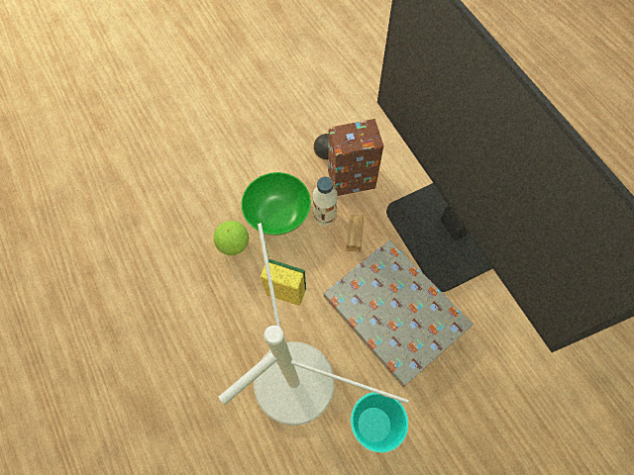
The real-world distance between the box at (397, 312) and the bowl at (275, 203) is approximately 348 mm.
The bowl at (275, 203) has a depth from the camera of 1073 mm.
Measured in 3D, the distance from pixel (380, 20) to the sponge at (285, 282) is 827 mm.
